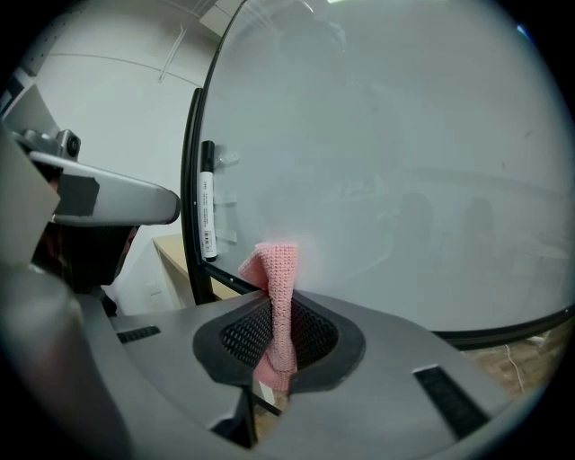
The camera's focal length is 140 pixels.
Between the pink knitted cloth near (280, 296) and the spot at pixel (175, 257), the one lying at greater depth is the spot at pixel (175, 257).
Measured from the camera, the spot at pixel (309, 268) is 3.8 inches away.
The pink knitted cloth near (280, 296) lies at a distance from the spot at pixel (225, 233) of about 3.6 inches.
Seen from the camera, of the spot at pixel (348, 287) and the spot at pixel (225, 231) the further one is the spot at pixel (225, 231).
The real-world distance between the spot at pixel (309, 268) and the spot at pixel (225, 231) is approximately 3.9 inches.
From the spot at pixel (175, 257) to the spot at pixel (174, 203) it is 20.8 inches.
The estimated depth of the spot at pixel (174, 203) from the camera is 2.9 inches.
